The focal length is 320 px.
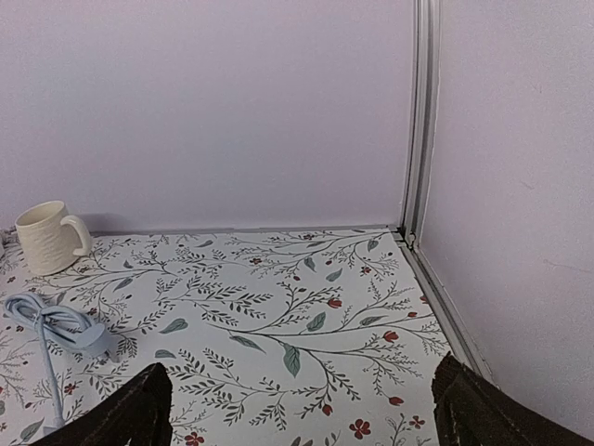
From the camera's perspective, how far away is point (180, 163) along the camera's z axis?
469 millimetres

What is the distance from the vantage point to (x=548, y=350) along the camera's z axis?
192mm

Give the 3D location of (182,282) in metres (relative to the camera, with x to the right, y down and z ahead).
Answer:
(-0.144, 0.076, 0.369)

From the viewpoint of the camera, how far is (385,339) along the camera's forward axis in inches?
11.21

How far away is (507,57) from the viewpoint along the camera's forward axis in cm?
23.5

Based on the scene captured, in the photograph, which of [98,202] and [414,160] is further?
[98,202]

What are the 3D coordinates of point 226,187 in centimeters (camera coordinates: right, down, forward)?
(-11.3, -5.4, 49.0)

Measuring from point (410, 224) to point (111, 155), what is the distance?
0.512 meters

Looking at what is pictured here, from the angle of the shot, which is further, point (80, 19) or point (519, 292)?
point (80, 19)

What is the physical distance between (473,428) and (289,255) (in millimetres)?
362

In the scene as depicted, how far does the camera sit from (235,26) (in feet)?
1.255

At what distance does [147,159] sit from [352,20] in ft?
1.238

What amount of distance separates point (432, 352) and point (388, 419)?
0.086m

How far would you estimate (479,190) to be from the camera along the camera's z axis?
1.048 feet

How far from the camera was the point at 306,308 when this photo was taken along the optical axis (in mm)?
331

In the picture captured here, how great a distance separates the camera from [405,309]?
1.049 ft

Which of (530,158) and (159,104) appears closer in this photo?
(530,158)

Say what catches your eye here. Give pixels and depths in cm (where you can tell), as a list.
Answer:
- cream mug (46, 237): 34.9 cm
- light blue cable (56, 325)
